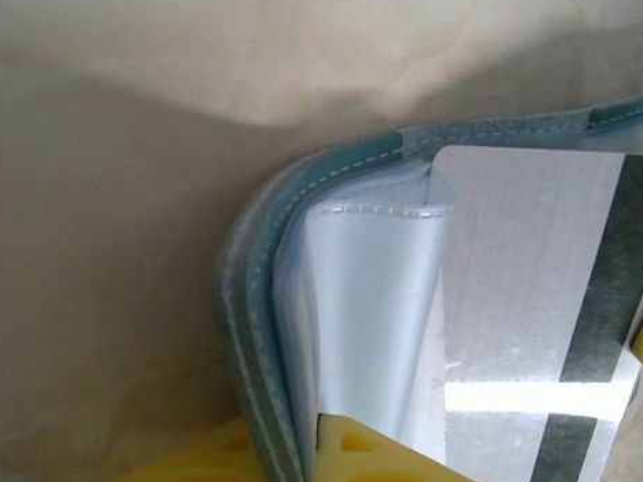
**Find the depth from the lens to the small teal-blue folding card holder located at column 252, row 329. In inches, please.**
2.5 inches.

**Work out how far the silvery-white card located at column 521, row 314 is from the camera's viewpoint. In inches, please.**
Its depth is about 4.2 inches.

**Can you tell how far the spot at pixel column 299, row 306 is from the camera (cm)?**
Maybe 7.5 centimetres.

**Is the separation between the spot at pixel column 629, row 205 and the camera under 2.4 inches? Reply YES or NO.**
NO.

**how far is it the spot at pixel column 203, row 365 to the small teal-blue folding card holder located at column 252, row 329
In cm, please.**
Roughly 2.6 centimetres in a straight line.

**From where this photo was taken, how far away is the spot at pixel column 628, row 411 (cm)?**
I'd estimate 25.9 centimetres.

